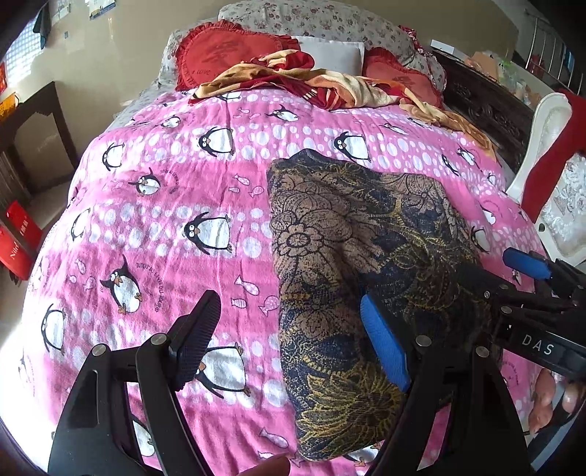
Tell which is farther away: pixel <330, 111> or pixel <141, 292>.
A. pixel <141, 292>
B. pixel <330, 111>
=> B
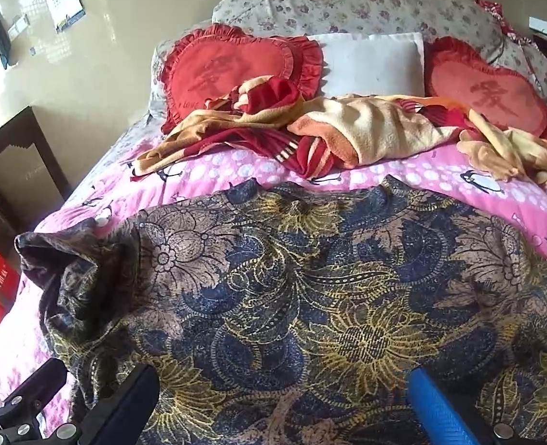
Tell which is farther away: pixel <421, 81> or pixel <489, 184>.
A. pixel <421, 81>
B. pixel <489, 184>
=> A
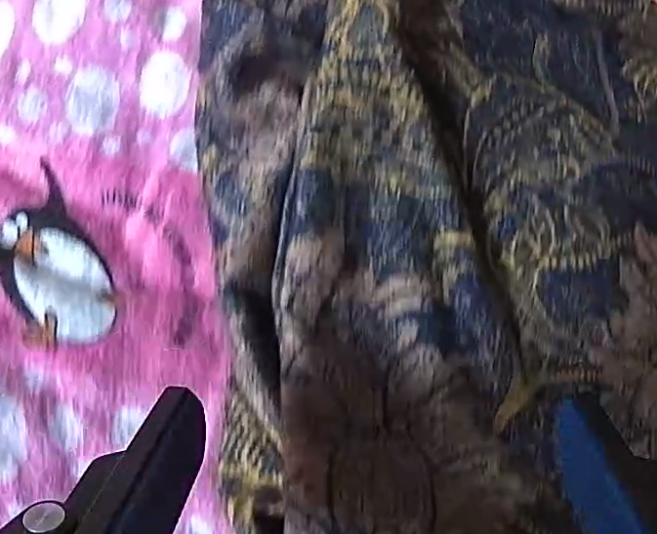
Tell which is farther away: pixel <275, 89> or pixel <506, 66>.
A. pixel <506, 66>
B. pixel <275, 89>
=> A
